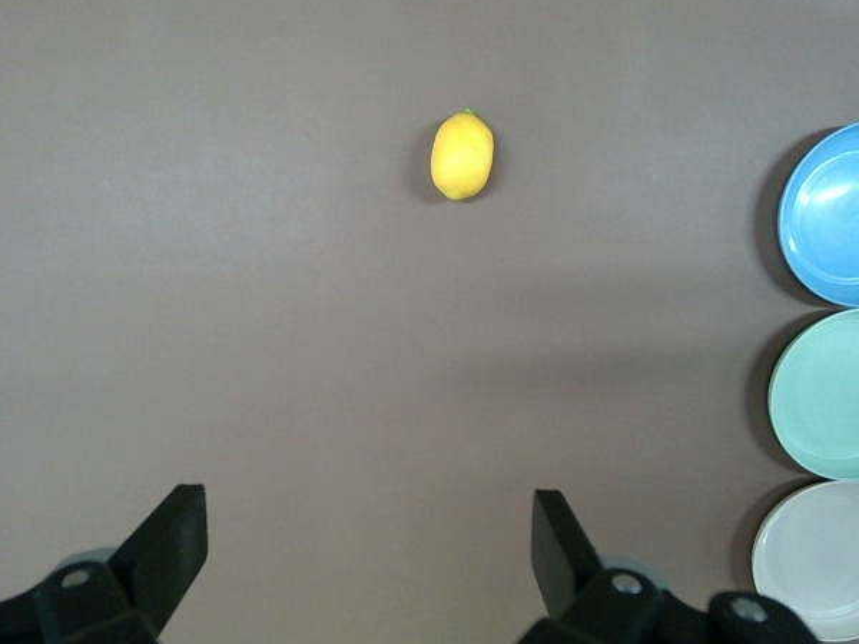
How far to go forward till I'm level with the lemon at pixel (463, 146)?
Roughly 39.7 cm.

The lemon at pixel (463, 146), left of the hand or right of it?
Right.

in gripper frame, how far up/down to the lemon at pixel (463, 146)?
Up: 18.5 cm.

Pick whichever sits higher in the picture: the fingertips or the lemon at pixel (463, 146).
The lemon at pixel (463, 146).

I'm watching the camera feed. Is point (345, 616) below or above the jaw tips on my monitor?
Below.

